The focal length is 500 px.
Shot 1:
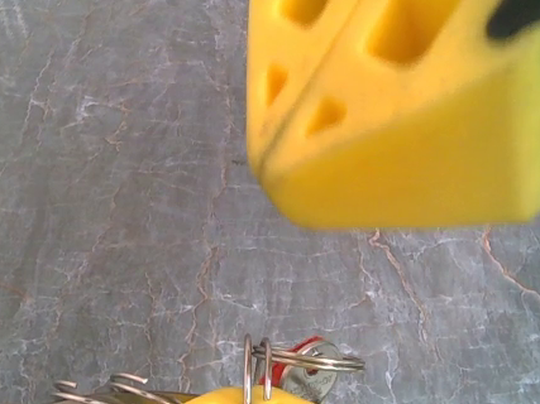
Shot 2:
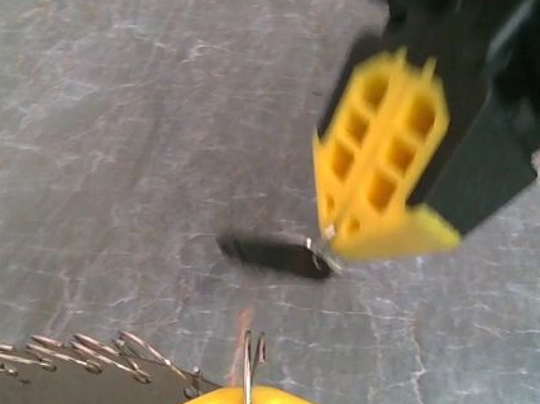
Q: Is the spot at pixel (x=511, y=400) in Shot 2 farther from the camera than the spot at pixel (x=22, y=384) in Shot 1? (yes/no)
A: yes
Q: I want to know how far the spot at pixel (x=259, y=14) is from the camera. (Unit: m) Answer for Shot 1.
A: 0.080m
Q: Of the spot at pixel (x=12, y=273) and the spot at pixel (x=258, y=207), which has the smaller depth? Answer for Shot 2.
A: the spot at pixel (x=12, y=273)
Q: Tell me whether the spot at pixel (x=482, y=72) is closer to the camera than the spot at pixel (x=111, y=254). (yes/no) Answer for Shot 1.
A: yes
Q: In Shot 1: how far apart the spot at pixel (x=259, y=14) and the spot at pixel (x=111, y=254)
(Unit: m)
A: 0.183m
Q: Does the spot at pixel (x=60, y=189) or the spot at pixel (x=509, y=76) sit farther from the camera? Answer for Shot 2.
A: the spot at pixel (x=60, y=189)
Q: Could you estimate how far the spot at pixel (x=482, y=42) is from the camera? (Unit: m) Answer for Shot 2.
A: 0.130m
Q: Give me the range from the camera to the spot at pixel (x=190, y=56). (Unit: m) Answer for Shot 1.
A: 0.364m
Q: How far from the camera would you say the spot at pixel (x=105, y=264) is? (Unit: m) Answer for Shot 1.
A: 0.233m
